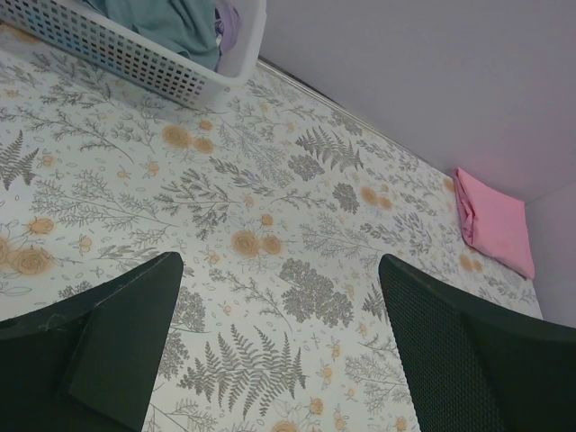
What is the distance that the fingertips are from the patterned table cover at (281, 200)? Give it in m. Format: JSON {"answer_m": 0.397}
